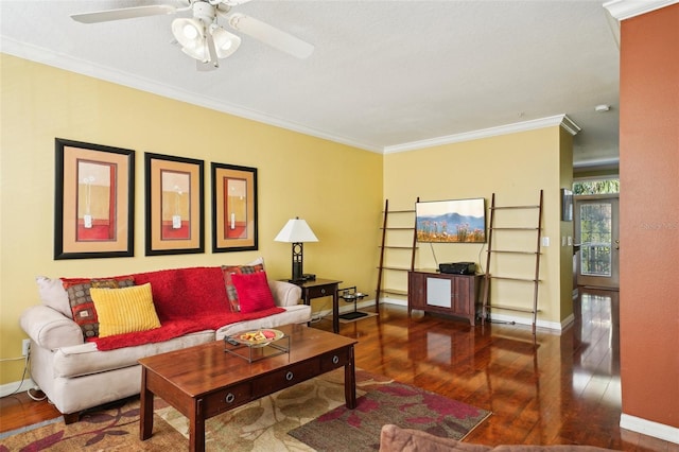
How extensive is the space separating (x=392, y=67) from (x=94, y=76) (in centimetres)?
260

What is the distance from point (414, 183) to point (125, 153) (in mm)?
4128

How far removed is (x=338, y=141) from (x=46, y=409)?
4.45 metres

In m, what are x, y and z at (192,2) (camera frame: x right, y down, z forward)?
(-0.81, -1.24, 2.09)

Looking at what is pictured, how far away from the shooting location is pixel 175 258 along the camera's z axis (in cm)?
381

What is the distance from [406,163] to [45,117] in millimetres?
4723

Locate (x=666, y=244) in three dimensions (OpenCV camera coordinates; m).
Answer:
(1.97, 0.11, 2.27)

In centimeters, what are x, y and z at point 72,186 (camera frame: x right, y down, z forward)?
(-225, -34, 317)

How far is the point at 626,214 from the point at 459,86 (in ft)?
6.45

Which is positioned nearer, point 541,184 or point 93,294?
point 93,294

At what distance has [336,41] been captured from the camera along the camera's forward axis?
2.85 meters

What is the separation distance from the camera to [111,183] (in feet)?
11.1

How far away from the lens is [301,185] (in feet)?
16.7

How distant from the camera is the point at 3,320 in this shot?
284 centimetres

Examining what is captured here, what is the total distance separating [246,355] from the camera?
2.33 m

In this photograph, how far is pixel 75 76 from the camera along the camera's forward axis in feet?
10.5

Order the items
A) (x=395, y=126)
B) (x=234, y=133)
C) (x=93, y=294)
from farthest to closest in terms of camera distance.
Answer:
(x=395, y=126), (x=234, y=133), (x=93, y=294)

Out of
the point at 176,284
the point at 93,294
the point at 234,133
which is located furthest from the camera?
the point at 234,133

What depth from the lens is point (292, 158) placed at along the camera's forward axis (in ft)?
16.3

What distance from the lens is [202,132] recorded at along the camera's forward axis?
159 inches

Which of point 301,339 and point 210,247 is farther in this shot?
point 210,247

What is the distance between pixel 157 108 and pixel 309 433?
323 centimetres

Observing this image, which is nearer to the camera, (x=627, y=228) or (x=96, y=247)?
(x=627, y=228)
